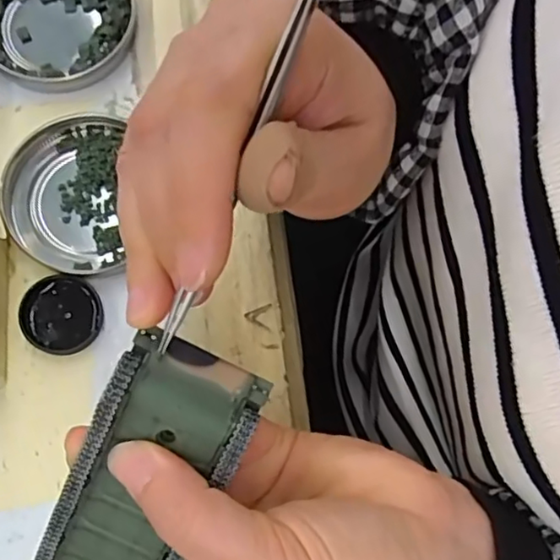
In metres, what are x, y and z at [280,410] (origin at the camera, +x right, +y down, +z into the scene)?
(-0.001, 0.059, 0.259)

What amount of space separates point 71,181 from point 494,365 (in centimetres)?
20.6

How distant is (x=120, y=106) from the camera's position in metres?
0.311

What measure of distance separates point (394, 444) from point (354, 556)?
190 mm

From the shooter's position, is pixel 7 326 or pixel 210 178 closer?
pixel 210 178

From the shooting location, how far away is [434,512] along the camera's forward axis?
0.597 ft

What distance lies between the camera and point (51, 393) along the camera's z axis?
0.253 m

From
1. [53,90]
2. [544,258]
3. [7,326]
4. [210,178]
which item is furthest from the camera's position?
[53,90]

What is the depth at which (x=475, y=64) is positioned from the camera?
0.231 m

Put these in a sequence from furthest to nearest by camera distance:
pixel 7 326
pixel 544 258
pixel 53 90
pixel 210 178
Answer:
pixel 53 90 > pixel 7 326 > pixel 544 258 > pixel 210 178

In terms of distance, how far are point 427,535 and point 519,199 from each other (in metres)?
0.110

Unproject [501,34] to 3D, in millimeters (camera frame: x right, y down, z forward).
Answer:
(72, -78, 225)

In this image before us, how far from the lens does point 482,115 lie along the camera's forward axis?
22.7cm

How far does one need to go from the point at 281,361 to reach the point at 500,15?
149mm

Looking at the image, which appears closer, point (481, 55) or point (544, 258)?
point (544, 258)

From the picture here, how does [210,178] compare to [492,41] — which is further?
[492,41]

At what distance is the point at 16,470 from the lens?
24.1 centimetres

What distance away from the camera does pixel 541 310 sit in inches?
7.72

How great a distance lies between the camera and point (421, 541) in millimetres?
171

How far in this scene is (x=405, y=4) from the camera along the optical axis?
231mm

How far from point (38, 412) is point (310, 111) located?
16.8 cm

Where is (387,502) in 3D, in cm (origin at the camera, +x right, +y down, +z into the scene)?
(3.3, 7.0, 18.2)

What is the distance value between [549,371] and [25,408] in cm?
20.4
